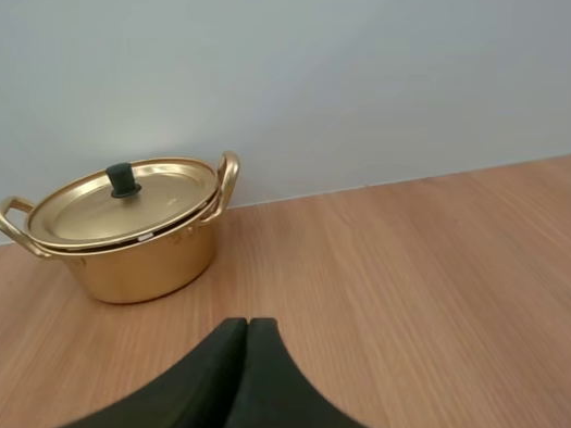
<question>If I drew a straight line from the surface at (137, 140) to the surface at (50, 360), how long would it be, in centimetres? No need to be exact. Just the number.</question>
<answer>24</answer>
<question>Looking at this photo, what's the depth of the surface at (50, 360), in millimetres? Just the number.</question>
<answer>323</answer>
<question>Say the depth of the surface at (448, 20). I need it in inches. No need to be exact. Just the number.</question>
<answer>17</answer>
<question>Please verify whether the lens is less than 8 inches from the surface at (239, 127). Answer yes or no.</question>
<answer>No</answer>
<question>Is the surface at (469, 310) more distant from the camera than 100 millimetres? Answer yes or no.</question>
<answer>Yes</answer>
